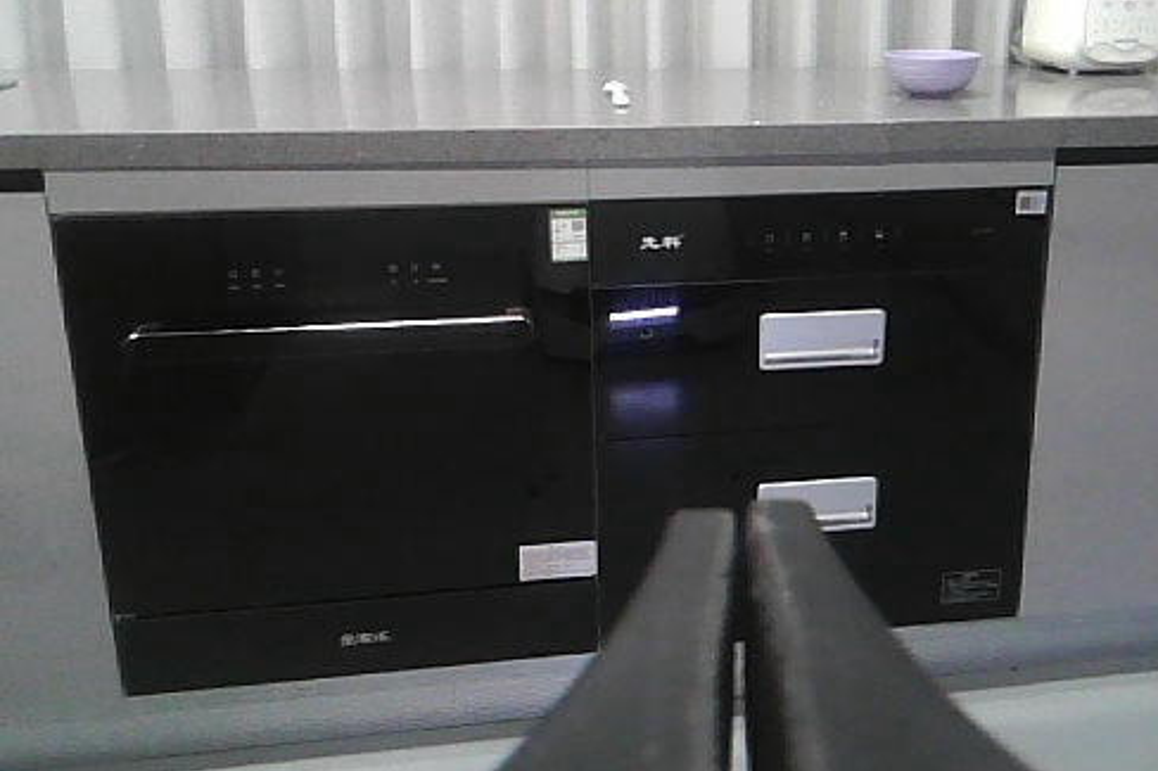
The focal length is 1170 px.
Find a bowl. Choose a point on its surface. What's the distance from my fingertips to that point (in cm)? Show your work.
Where the fingertips would meet: at (736, 581), depth ≈ 12.0 cm
Bowl: at (936, 74), depth ≈ 158.6 cm
Forward = object depth - fingertip depth = 158.6 - 12.0 = 146.6 cm
Right of the fingertips ≈ 27.2 cm
Down from the fingertips ≈ -31.7 cm
Distance = √(forward² + right² + down²) = √(146.6² + 27.2² + (-31.7)²) = 152.4 cm
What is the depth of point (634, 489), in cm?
151.6
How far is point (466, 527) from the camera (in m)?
1.49
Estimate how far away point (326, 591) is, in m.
1.48
